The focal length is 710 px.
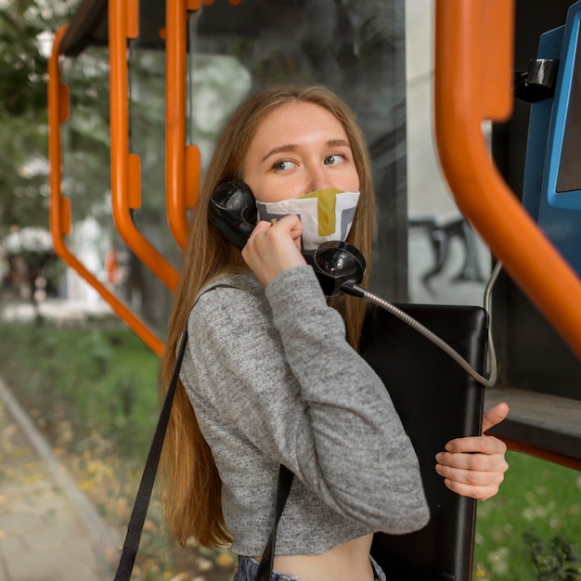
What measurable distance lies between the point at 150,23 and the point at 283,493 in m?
2.05

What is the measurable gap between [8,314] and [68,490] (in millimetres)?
6965

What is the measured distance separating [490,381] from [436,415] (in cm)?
15

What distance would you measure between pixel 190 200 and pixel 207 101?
67.4 inches

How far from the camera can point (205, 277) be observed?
133 cm

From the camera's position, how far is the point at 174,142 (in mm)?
1902

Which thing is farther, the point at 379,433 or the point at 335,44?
the point at 335,44

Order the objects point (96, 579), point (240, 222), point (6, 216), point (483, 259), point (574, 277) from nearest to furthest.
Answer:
point (574, 277)
point (240, 222)
point (483, 259)
point (96, 579)
point (6, 216)

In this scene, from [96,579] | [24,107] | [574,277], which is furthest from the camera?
[24,107]

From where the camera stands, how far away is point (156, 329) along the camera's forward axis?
6527 mm

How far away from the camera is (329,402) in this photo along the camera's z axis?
37.1 inches

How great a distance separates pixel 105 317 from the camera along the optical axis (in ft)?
34.7

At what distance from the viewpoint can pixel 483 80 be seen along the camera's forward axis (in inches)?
27.5

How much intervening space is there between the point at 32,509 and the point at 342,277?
384 cm

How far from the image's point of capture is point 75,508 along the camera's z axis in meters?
4.35

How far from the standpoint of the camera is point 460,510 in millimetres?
1166

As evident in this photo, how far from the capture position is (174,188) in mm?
1929

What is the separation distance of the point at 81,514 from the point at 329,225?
3605mm

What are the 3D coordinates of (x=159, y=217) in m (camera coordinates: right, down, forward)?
(-1.07, -0.59, 5.78)

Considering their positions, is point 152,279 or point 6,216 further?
point 6,216

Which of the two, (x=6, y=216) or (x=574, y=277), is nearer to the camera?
(x=574, y=277)

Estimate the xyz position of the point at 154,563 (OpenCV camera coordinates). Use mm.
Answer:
(-665, 1336, 3467)

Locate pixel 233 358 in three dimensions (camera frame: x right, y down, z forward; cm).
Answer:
(-9, 10, 108)
